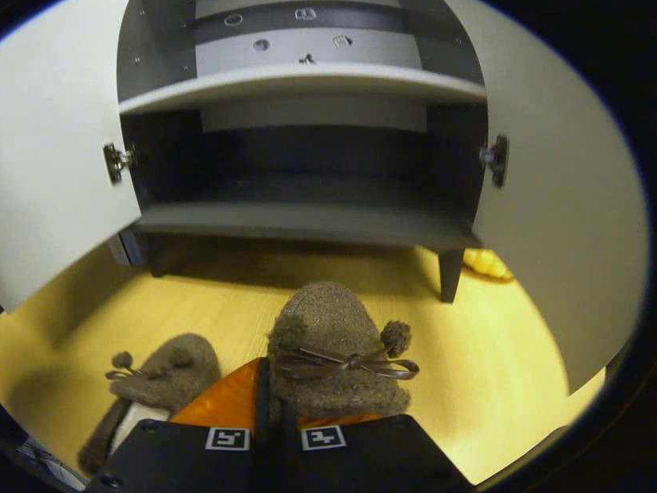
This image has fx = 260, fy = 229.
What distance is the point at 191,195 from the camera at in m? Answer: 0.397 metres from the camera.
Could you estimate how far the point at 122,294 is from the camera in m? Answer: That's 0.323 metres.
As seen in the photo, which lies farther from the camera: the point at 424,169 or the point at 247,302? Answer: It's the point at 424,169.
